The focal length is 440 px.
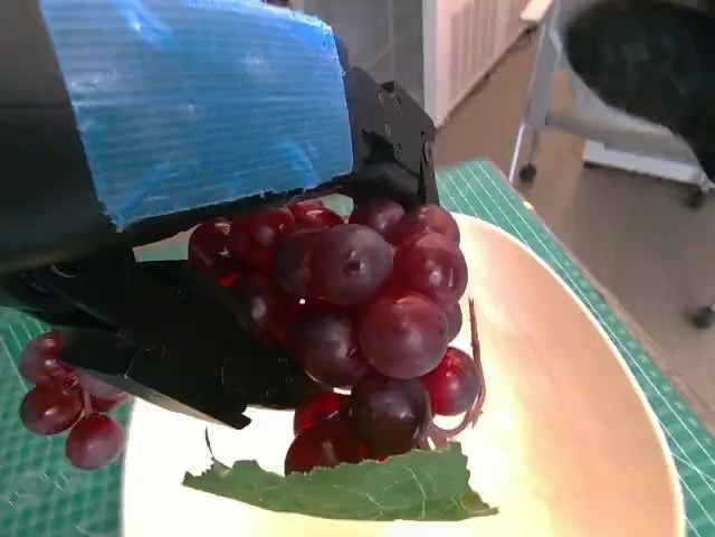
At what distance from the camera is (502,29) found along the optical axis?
199.6 centimetres

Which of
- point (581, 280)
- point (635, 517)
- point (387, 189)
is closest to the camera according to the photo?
point (387, 189)

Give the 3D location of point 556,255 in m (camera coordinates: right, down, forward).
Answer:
(0.144, -0.011, 0.313)

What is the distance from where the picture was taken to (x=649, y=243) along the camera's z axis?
1256 mm

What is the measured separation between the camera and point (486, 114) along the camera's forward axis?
1815 mm

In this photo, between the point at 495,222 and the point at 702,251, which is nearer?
the point at 495,222

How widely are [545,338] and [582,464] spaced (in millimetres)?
65

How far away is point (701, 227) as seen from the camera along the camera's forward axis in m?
1.273

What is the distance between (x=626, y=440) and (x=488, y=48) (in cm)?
210.2

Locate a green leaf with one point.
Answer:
(345, 487)

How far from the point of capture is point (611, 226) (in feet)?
4.330

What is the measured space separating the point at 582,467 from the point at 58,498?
0.279 metres

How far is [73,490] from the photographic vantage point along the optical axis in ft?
0.805

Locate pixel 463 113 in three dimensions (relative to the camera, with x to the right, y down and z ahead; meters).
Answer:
(0.453, -0.667, 1.848)

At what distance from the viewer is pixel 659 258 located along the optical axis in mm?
1214

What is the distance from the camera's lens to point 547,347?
24.1cm

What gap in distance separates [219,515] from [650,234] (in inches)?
56.53
